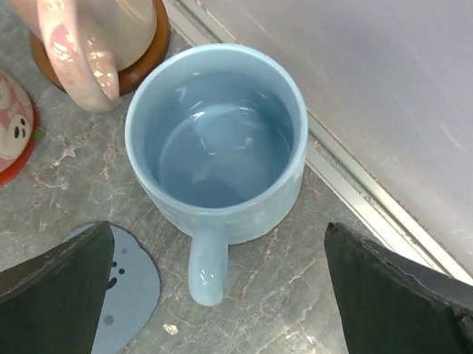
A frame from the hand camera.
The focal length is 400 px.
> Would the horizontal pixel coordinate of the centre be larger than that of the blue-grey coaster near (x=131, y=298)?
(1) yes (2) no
(1)
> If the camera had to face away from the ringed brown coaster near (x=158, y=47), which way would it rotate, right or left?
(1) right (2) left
(1)
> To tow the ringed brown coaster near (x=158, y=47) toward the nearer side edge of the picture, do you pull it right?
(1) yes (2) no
(2)
